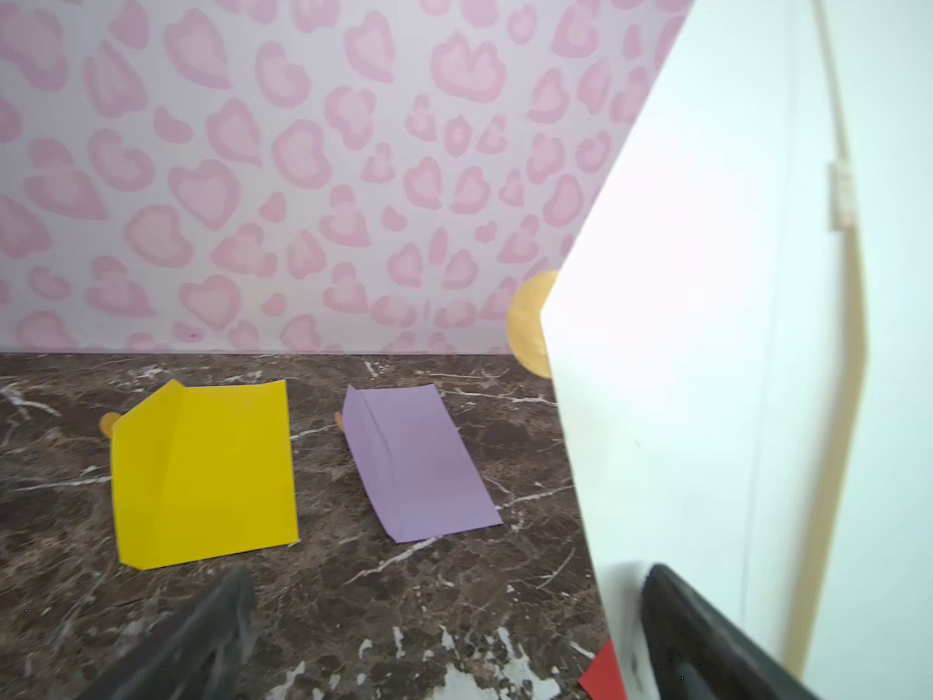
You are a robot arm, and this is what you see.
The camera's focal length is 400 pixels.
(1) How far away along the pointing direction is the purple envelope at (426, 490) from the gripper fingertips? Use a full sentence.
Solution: To be level with the purple envelope at (426, 490), the gripper must still advance 0.254 m.
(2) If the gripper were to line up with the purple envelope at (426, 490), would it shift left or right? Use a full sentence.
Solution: The side of the gripper that the purple envelope at (426, 490) is on is the left.
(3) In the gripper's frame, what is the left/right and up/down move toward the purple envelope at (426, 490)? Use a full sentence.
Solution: The sideways and vertical offset from the gripper's axis to the purple envelope at (426, 490) is 0.018 m to the left and 0.216 m down.
